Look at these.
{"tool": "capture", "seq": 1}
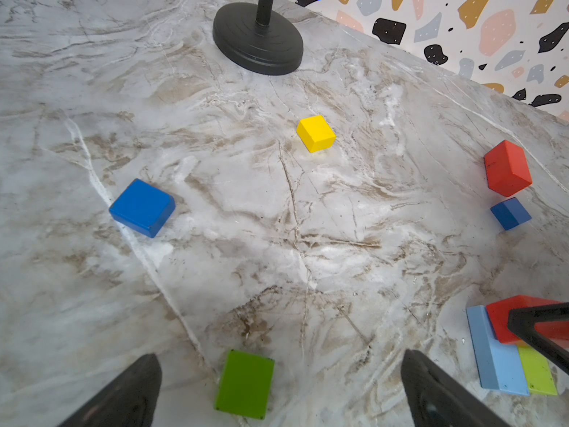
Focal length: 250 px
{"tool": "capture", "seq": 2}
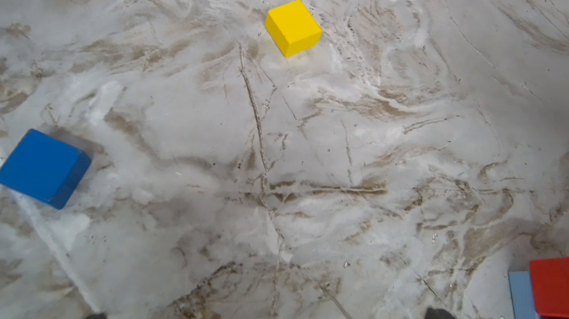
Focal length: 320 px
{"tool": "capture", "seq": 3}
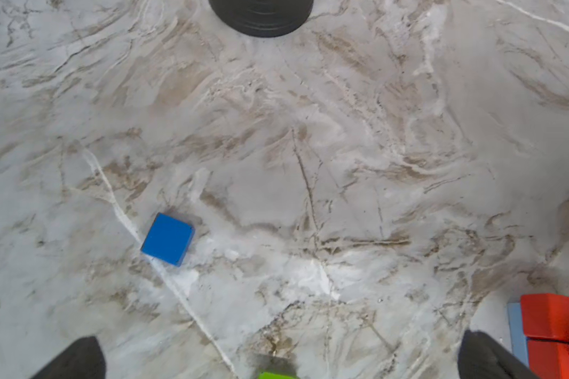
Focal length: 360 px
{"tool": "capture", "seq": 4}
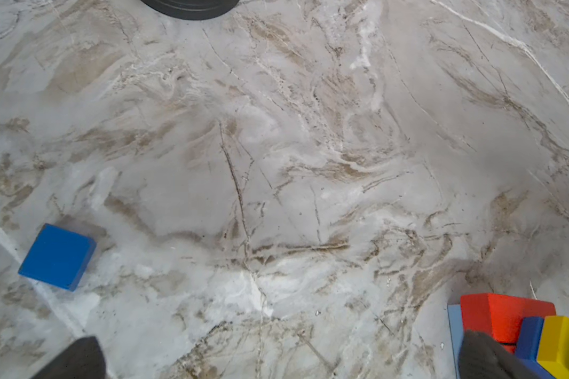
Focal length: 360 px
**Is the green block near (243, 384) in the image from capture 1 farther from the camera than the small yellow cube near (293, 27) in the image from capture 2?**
no

